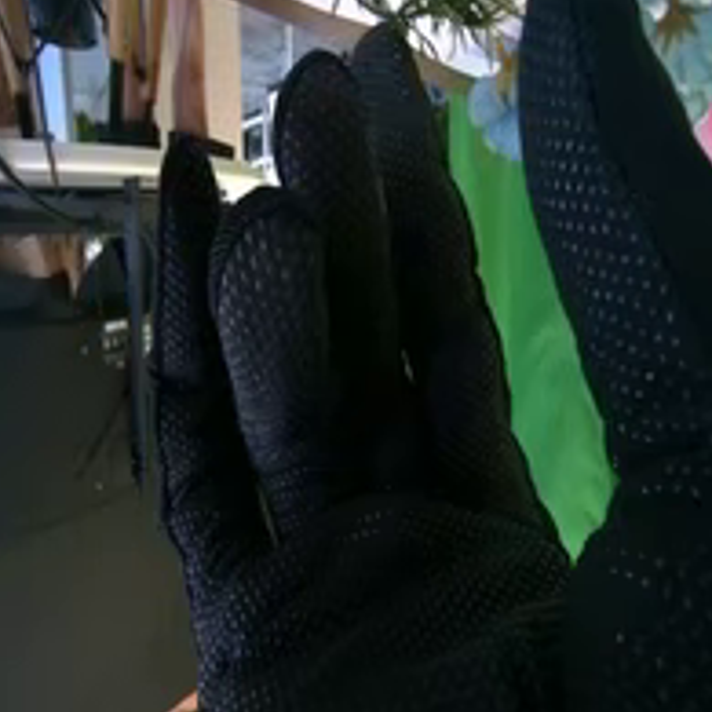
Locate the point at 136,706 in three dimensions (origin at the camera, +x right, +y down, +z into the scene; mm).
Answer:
(-320, 289, 607)

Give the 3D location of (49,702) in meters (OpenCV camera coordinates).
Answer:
(-0.396, 0.253, 0.540)

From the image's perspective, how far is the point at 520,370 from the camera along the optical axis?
92.9cm

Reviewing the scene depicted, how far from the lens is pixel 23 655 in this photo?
51.7 centimetres

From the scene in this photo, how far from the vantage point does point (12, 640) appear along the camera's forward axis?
0.507 m

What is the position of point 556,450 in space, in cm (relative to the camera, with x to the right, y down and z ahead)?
(43.7, 11.6, 88.1)

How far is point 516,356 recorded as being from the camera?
3.062 feet

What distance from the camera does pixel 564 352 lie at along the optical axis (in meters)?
0.851

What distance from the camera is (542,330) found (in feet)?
2.897

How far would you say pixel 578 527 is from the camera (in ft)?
2.830

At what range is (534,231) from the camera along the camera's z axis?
34.54 inches

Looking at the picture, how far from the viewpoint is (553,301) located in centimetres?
86.1
